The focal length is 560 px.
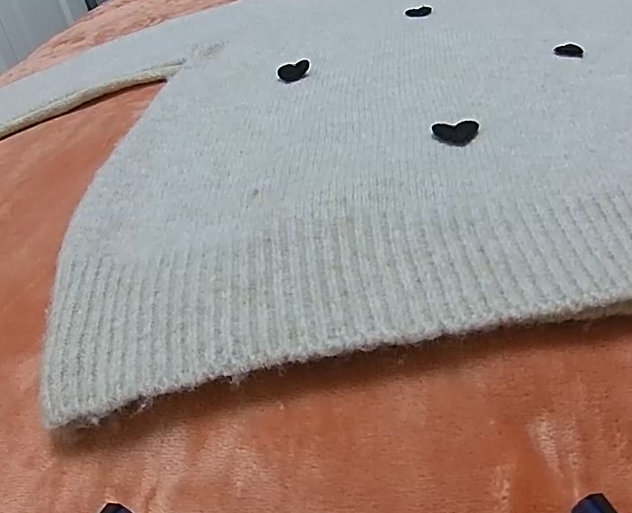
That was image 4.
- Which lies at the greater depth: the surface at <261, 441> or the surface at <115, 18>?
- The surface at <115, 18> is further away.
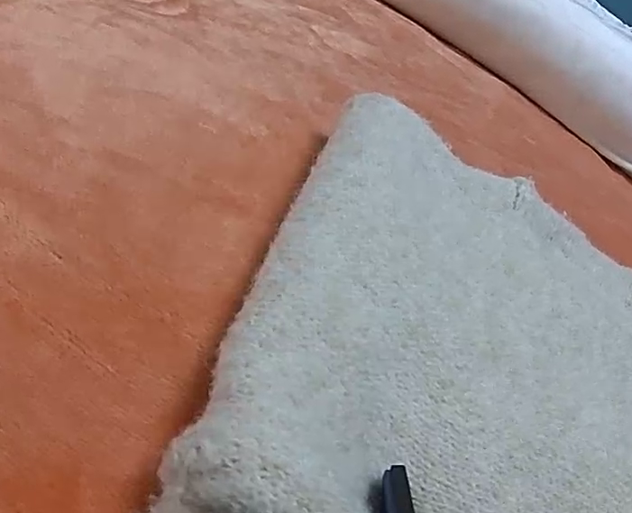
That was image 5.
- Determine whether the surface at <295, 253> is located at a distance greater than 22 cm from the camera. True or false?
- False.
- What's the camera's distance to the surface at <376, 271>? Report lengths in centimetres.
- Roughly 17.0 cm from the viewpoint.
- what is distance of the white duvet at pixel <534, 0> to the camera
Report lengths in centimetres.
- The white duvet at pixel <534, 0> sits about 59.5 cm away.
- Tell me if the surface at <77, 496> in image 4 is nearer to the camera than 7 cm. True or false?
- False.
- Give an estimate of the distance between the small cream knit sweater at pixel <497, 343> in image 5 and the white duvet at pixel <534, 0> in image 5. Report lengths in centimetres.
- That's roughly 58.4 cm.
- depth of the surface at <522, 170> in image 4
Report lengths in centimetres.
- Depth: 19.1 cm.
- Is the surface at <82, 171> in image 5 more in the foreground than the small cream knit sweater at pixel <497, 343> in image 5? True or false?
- True.
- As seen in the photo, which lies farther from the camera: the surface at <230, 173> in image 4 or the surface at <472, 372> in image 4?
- The surface at <230, 173> in image 4.
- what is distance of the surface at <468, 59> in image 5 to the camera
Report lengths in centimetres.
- The surface at <468, 59> in image 5 sits about 60.2 cm away.
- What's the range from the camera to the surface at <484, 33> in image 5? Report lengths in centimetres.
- That's 60.3 cm.
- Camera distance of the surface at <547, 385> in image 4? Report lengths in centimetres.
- The surface at <547, 385> in image 4 sits about 13.0 cm away.
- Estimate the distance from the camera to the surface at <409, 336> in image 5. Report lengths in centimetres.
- Close to 15.6 cm.
